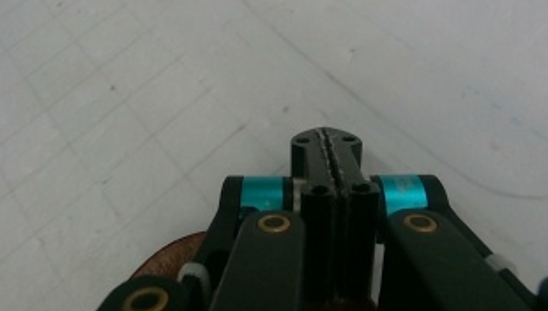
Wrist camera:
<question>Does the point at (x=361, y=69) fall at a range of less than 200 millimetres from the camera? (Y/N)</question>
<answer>Y.</answer>
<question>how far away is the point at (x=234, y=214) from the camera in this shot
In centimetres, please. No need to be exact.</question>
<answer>It's 7 centimetres away.</answer>
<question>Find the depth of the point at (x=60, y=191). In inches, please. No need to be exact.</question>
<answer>5 inches or so.</answer>
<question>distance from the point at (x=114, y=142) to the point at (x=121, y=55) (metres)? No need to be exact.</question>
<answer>About 0.04 metres, straight-line.</answer>
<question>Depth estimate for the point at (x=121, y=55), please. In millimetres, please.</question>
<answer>Roughly 145 millimetres from the viewpoint.</answer>
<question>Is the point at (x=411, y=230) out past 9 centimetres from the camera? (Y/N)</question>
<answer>N.</answer>
